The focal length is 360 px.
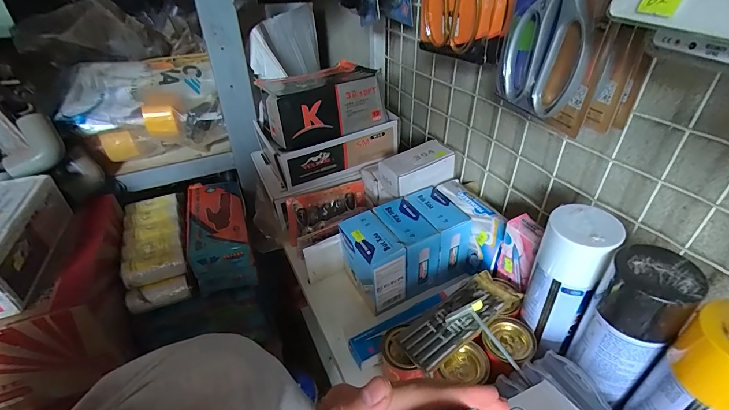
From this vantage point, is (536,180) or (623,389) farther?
(536,180)

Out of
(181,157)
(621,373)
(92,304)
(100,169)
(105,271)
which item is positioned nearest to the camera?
(621,373)

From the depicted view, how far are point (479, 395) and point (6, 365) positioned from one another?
597mm

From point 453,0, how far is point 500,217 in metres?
0.286

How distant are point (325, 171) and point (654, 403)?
0.500 metres

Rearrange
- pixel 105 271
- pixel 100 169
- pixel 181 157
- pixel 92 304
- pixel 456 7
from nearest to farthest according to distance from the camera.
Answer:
pixel 456 7, pixel 92 304, pixel 105 271, pixel 100 169, pixel 181 157

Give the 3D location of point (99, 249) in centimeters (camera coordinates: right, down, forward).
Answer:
(-40.8, 6.8, 55.6)

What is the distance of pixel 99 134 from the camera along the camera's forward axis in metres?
0.676

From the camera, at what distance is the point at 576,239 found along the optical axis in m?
0.330

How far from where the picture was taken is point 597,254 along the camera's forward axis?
322 millimetres

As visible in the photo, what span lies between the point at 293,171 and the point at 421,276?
0.266 meters

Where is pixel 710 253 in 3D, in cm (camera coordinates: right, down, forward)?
(32.2, 4.5, 33.7)

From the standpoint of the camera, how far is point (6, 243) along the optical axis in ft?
1.497

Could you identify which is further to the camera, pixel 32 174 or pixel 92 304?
pixel 32 174

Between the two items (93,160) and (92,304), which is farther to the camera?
(93,160)

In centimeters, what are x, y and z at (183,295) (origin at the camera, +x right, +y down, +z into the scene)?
(-29.8, 15.0, 59.7)

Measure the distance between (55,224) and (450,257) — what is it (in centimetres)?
60.1

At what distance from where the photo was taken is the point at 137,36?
839mm

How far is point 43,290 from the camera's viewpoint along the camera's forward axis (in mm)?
484

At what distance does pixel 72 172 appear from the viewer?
0.649 m

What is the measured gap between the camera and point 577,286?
13.64 inches

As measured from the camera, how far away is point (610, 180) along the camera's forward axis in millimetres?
400

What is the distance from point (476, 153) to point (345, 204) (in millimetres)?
235
